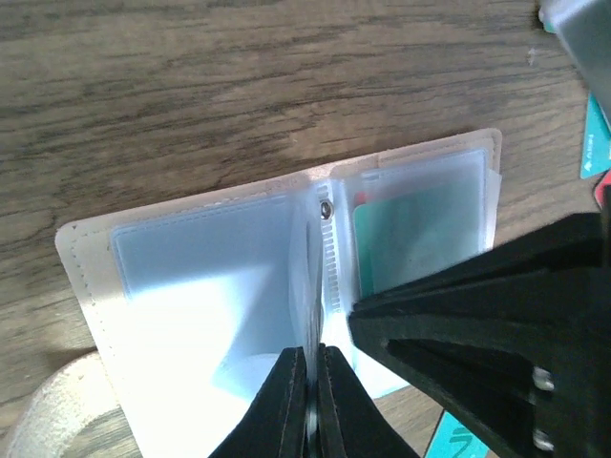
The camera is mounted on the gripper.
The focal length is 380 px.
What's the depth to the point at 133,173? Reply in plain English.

The estimated depth of the point at 133,173 from the camera is 10.4 centimeters.

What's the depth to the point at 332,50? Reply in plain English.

The estimated depth of the point at 332,50 from the camera is 11.8 centimeters.

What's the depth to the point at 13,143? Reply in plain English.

The estimated depth of the point at 13,143 from the camera is 9.1 centimeters.

